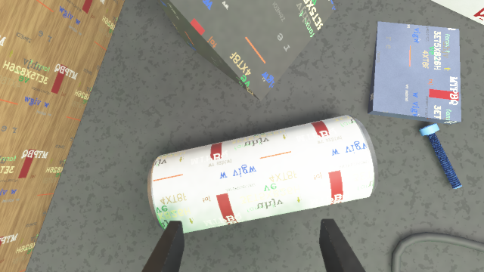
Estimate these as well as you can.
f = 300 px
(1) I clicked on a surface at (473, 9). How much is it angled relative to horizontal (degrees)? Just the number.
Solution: 90
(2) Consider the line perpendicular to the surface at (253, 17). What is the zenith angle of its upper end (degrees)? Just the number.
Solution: 55
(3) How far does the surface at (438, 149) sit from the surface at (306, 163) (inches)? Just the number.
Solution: 4.1
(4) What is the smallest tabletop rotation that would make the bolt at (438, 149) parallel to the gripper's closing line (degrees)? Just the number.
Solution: 69
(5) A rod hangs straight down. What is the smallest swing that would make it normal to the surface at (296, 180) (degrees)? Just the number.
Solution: 15
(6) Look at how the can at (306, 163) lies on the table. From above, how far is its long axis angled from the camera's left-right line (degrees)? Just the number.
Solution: 12
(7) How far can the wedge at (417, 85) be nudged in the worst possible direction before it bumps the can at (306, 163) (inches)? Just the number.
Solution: 0.8
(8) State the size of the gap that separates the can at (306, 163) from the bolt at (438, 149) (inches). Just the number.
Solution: 1.9
